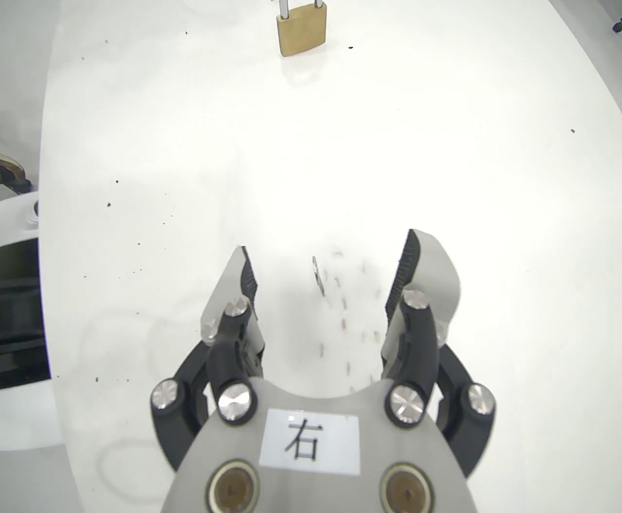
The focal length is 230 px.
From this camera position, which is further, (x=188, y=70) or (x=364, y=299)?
(x=188, y=70)

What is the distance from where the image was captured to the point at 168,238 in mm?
176

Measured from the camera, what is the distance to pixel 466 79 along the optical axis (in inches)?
8.21

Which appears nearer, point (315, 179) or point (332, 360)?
point (332, 360)

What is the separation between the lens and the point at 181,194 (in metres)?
0.18

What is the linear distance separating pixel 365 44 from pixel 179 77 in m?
0.18

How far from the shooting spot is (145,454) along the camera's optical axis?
5.75 inches

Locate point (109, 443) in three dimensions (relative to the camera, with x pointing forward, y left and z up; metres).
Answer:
(0.148, 0.151, -0.143)

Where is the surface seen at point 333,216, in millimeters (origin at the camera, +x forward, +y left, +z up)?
(179, -13, 22)

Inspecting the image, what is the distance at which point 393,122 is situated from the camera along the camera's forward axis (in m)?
0.20

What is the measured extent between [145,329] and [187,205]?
0.10 meters

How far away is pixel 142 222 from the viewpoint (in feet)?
0.58

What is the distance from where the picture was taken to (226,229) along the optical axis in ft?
0.58

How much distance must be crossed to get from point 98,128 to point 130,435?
10.07 inches

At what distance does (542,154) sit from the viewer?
0.640ft

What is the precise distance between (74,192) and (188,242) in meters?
0.12

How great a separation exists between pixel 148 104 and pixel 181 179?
88 mm

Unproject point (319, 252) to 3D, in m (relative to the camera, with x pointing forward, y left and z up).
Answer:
(0.173, -0.003, -0.005)

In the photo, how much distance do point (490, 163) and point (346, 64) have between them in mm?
154

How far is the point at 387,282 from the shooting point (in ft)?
0.55

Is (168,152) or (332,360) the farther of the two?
(168,152)
